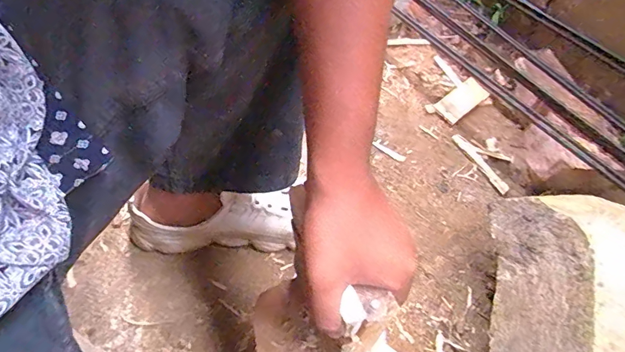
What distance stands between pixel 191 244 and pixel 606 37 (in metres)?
0.85

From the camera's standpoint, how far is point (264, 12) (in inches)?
11.75

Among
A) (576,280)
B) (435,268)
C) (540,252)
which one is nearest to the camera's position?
(576,280)

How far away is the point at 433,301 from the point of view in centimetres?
58.1

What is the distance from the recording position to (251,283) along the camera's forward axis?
577 mm

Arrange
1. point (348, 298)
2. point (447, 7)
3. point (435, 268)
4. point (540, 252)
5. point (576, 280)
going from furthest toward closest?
point (447, 7) → point (435, 268) → point (540, 252) → point (576, 280) → point (348, 298)

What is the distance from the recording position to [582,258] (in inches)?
17.20

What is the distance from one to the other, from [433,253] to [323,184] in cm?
38.9

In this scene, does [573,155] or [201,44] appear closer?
[201,44]

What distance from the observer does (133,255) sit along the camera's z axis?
598 millimetres

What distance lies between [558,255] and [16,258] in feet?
1.61

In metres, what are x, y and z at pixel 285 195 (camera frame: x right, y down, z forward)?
(-0.038, 0.027, 0.591)

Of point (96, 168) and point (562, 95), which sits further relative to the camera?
point (562, 95)

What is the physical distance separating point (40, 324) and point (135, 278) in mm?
296

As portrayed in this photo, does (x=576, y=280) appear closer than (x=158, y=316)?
Yes

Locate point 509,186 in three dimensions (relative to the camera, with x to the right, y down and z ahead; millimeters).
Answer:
(329, 17, 712)

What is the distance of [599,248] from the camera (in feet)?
1.43

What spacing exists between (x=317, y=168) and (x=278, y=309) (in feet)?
0.73

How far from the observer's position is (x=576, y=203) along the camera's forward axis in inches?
19.88

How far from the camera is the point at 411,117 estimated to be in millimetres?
788

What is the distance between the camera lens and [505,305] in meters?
0.48

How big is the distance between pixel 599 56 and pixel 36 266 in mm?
948

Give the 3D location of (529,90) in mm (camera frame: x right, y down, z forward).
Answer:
(392, -155, 771)
